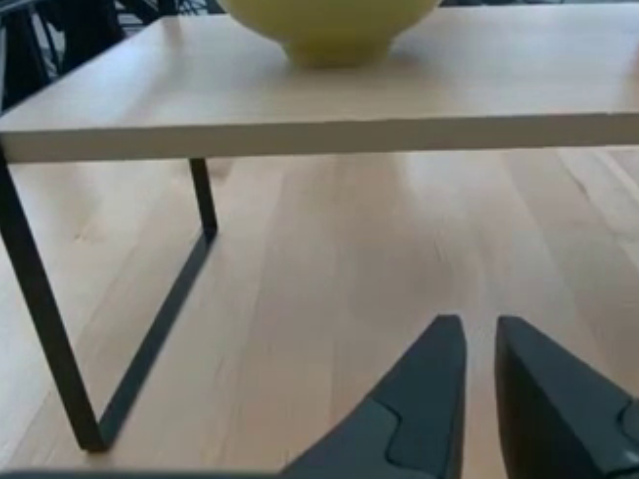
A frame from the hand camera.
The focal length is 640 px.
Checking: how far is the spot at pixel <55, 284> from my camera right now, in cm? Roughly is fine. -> 42
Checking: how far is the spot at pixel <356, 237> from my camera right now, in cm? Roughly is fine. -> 43
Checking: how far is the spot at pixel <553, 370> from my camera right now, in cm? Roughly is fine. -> 8
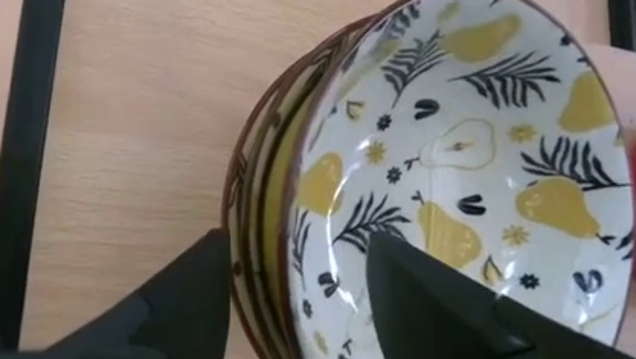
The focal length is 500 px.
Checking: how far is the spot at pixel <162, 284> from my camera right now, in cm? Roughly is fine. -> 7
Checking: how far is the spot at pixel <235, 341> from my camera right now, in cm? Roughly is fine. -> 21
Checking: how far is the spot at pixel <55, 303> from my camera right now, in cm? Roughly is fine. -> 17
